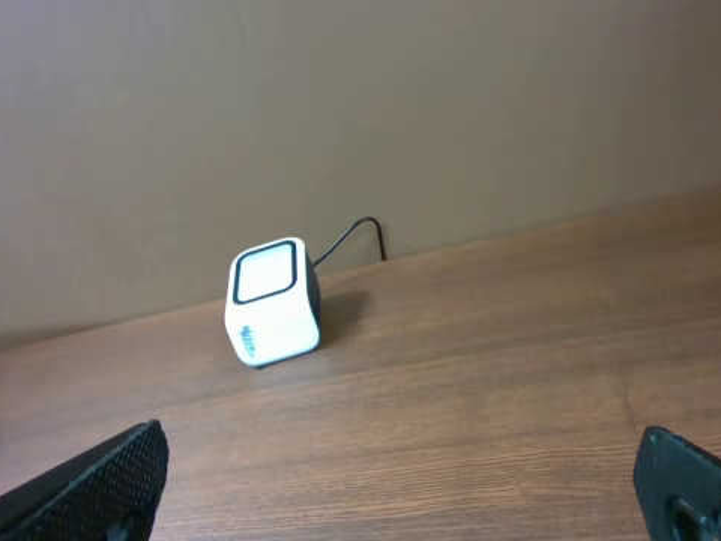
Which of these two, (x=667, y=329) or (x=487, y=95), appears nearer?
(x=667, y=329)

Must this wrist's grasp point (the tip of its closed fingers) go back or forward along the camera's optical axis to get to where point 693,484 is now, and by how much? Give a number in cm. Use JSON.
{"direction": "back", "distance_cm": 2.3}

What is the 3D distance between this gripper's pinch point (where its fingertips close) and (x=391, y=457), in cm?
26.6

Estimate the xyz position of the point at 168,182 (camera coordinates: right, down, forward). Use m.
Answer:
(-0.244, -0.113, 0.646)

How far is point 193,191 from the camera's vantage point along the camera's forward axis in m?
0.646

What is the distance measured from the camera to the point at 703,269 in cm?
40.6

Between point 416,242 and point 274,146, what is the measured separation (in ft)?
0.700

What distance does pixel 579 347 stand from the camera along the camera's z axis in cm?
37.3

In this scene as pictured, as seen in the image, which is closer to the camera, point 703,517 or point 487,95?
point 703,517

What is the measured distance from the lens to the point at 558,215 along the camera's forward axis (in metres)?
0.583

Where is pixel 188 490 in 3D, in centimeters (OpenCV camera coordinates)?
(-13.0, 16.8, 38.3)

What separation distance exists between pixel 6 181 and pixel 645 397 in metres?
0.782

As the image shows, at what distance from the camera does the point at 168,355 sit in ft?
2.002

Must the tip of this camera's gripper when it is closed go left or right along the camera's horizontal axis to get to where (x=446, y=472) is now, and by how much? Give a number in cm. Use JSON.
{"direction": "right", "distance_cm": 4.9}

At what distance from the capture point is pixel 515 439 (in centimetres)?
31.6

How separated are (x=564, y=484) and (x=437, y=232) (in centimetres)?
38.7

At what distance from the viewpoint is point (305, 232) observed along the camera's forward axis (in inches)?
25.57

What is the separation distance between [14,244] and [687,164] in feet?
2.931

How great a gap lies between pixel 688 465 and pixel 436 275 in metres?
0.489

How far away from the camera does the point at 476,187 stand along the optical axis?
583 mm

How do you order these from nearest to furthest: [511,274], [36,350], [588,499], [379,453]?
[588,499], [379,453], [511,274], [36,350]

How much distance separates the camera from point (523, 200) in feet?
1.906

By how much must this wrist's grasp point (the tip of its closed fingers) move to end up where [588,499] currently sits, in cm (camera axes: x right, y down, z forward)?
(12.0, 9.4, 16.7)

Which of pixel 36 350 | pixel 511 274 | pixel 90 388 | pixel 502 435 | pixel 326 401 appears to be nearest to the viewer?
pixel 502 435

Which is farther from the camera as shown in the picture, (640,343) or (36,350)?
(36,350)

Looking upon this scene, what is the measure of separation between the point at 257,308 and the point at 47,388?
33.8cm

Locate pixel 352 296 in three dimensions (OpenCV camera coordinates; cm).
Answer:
(-0.8, 3.1, 58.4)
